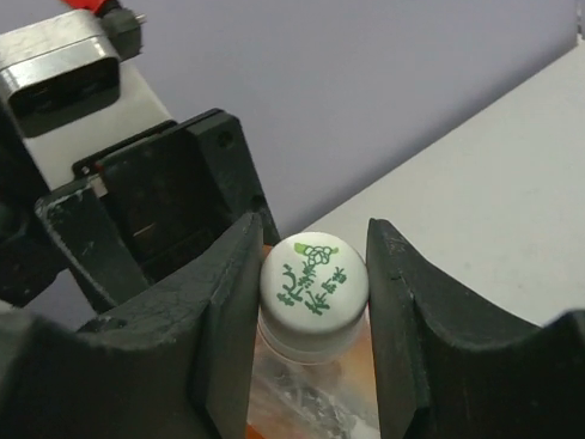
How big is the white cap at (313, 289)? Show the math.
Real span: about 3.3 cm
Endpoints: (311, 363), (315, 233)
Apparent span = sqrt((315 - 311)^2 + (363 - 233)^2) = 130 px
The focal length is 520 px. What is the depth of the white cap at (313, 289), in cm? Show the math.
Distance from the camera = focal length * real span / apparent span = 520 * 3.3 / 130 = 13.2 cm
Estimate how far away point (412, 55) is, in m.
0.780
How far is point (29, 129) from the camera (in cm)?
20.0
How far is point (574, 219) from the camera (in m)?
0.670
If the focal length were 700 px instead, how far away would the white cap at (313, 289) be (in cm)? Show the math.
Distance from the camera = focal length * real span / apparent span = 700 * 3.3 / 130 = 17.8 cm
